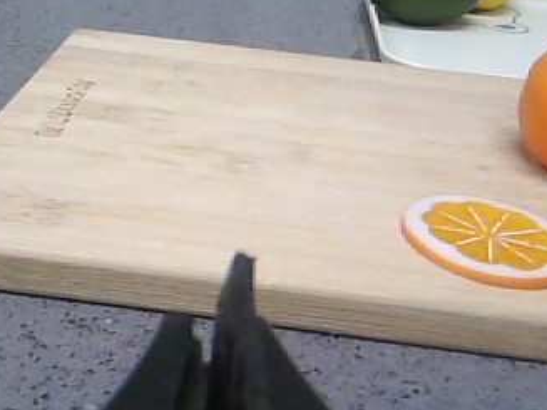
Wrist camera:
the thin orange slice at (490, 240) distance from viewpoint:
28.3 centimeters
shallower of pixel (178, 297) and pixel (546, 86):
pixel (178, 297)
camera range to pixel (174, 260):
25.6 centimeters
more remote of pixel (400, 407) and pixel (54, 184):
pixel (54, 184)
